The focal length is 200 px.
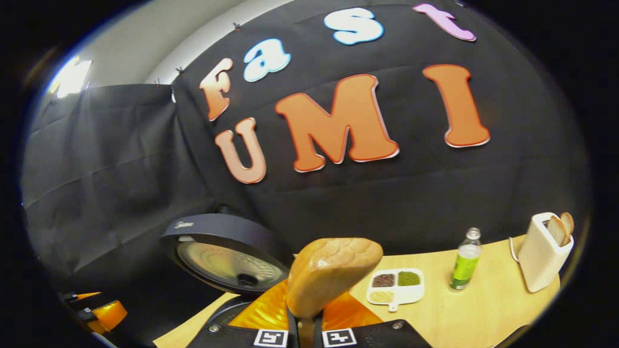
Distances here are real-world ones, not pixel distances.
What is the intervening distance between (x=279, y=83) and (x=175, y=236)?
0.664 m

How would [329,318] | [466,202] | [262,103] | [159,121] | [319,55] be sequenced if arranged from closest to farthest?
[329,318] → [466,202] → [319,55] → [262,103] → [159,121]

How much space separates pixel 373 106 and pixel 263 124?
420 mm

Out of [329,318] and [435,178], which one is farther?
[435,178]

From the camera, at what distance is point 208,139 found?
87.9cm

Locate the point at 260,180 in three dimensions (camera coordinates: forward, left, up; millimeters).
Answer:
(804, 210, -30)

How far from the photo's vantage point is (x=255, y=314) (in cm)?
7.6

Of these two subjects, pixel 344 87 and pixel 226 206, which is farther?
pixel 226 206

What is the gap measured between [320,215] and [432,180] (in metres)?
0.433

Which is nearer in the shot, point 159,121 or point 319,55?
point 319,55

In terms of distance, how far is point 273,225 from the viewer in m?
0.852

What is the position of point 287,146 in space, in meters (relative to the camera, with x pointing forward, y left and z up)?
(0.709, 0.082, 0.118)

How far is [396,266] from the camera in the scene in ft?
1.706

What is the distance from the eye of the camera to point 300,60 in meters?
0.589

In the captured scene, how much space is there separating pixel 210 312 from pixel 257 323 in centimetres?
69.2

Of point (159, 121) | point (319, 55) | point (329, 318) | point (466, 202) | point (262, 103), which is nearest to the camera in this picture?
point (329, 318)

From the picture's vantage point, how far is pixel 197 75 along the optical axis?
815 millimetres

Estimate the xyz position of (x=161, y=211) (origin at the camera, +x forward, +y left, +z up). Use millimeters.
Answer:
(805, 810, -208)

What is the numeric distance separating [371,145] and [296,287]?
559 mm

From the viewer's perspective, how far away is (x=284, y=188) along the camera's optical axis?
2.496 ft

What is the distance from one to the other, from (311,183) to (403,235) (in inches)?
15.68

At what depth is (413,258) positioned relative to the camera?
52.8 centimetres

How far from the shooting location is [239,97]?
28.93 inches
